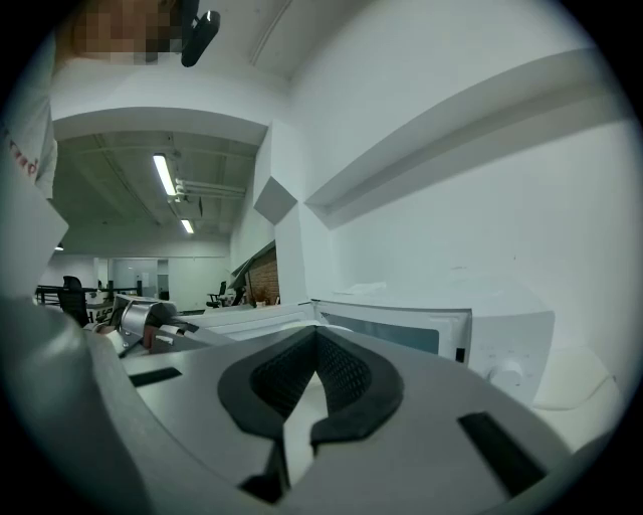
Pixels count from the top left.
> Where along the depth axis is point <211, 160>, counting from the camera? Reply in plain English.
Seen from the camera, point <211, 160> lies at a depth of 7.0 ft.
> Quick one: point <364, 325> or point <244, 221>, which is farther out from the camera? Reply in plain English.
Between point <364, 325> and point <244, 221>, the one that lies farther from the camera is point <244, 221>.
> I'd like to know how much farther point <238, 263> is than point <397, 324> from where the camera is. Reply in plain English.
From the viewpoint, point <238, 263> is farther than point <397, 324> by approximately 10.1 ft.
> Calculate the distance from point <244, 221> to point <364, 325>. Reply in plain English.
The real-world distance between point <244, 221> and point <364, 325> is approximately 9.2 ft.
> between point <384, 189> and point <195, 176> which is further from camera
Reply in plain English.
Comparing how far point <384, 189> and point <195, 176> are from the camera, the farther is point <195, 176>.
> how far between point <195, 176> and point <238, 263>
Reply in plain English.
Point <238, 263> lies at a distance from point <195, 176> of about 6.9 ft.
